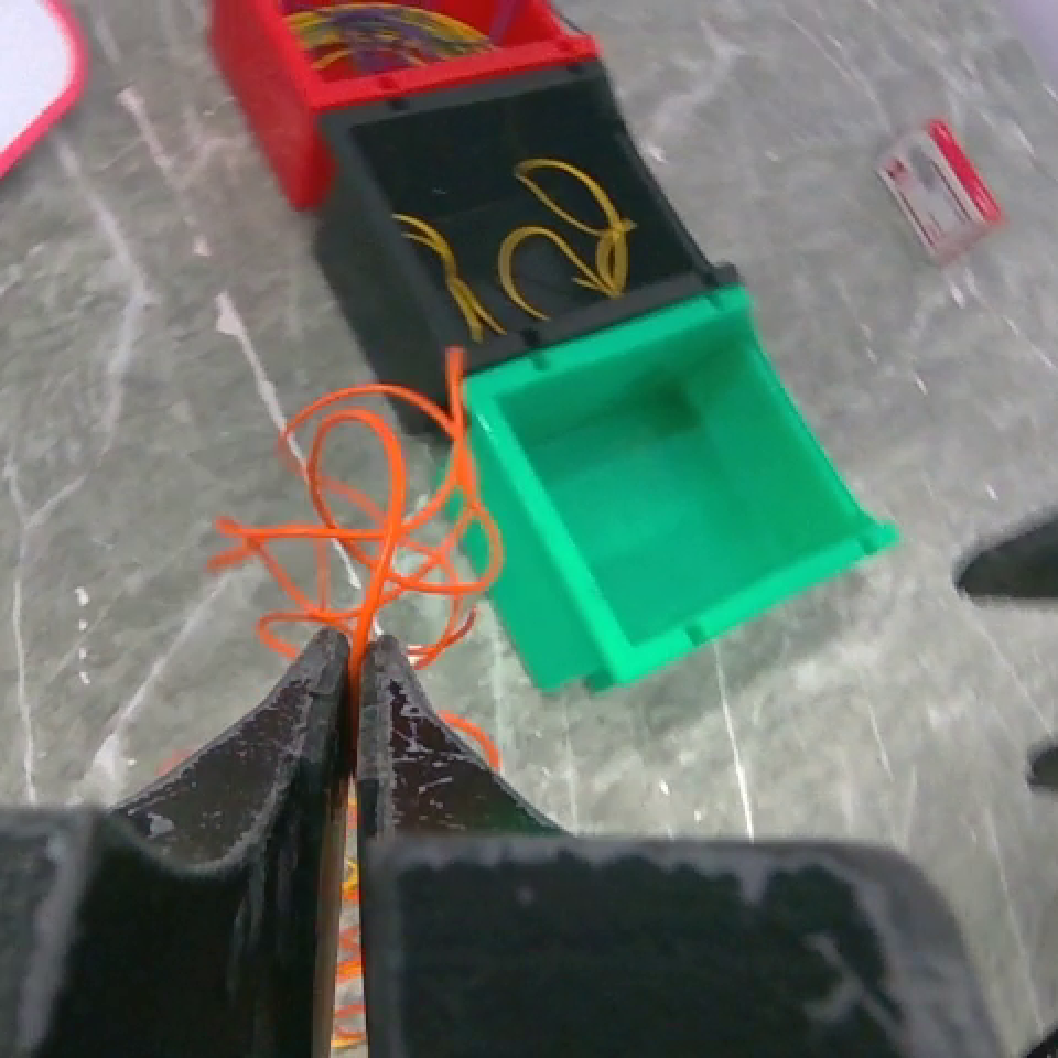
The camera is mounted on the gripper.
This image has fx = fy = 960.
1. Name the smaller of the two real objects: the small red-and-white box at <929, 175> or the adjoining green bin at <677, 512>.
The small red-and-white box
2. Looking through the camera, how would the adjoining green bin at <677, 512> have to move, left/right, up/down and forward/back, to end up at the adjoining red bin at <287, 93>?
17.3 cm left; 17.0 cm up; 5.0 cm back
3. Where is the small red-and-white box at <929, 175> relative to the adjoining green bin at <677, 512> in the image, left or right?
Right
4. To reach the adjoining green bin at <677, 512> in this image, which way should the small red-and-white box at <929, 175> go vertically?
Down
